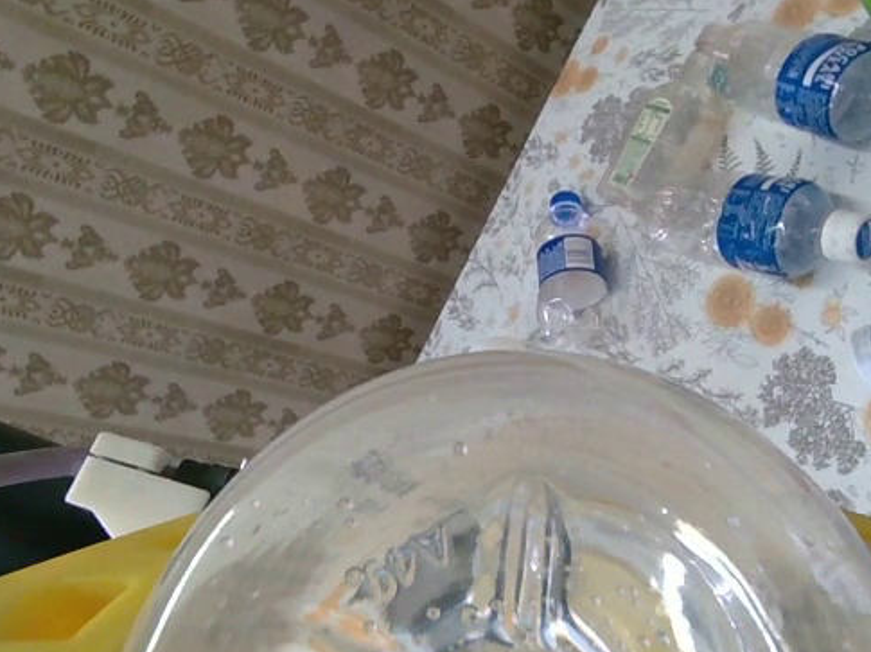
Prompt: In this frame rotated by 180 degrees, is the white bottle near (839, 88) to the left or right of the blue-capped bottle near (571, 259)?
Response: Left

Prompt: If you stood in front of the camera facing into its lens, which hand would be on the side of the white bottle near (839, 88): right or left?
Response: Left

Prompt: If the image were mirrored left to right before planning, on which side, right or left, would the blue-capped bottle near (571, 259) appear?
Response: Left

